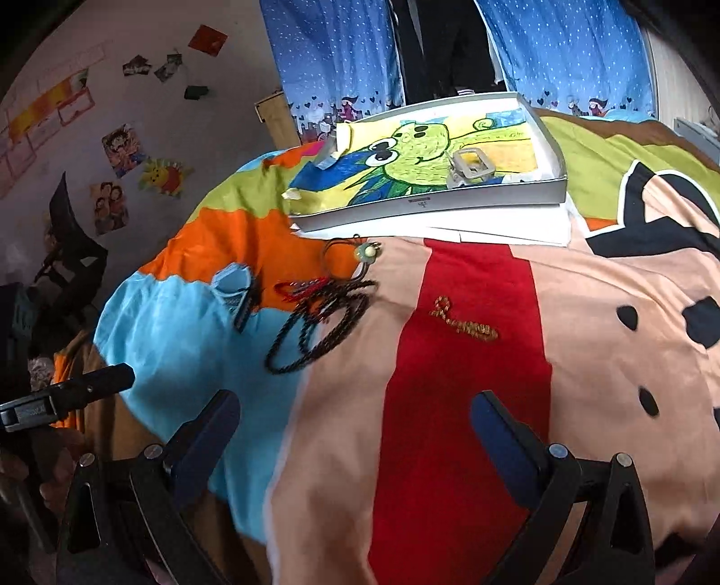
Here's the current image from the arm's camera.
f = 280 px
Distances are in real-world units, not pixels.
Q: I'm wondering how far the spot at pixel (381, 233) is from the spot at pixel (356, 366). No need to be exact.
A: Roughly 0.17 metres in a straight line.
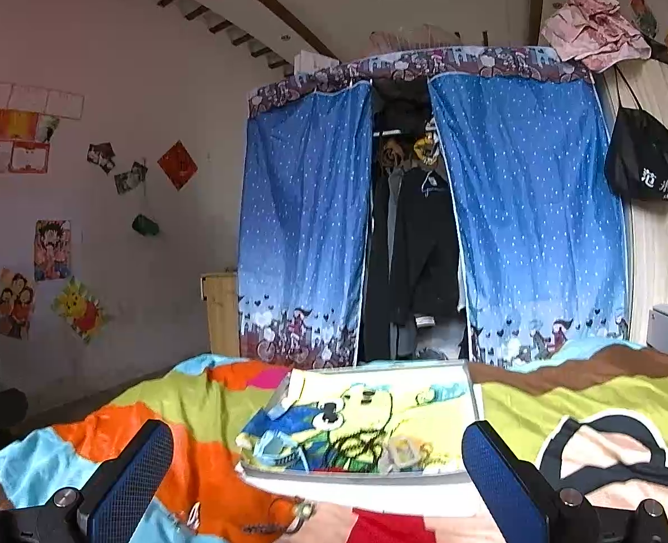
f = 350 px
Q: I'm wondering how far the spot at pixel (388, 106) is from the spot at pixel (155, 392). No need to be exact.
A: Roughly 1.32 metres in a straight line.
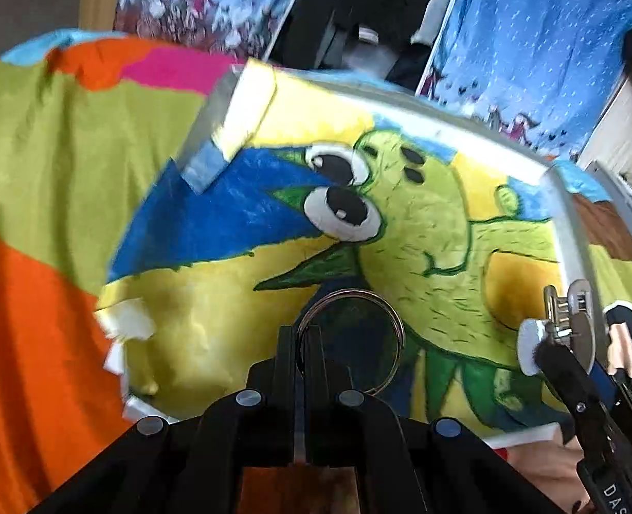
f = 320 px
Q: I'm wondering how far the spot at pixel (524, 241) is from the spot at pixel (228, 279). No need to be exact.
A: Roughly 0.25 metres in a straight line.
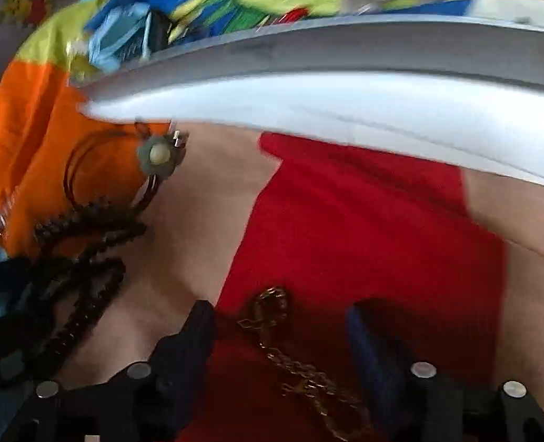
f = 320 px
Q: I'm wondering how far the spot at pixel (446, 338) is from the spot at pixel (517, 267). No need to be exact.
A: Roughly 0.04 metres in a straight line.
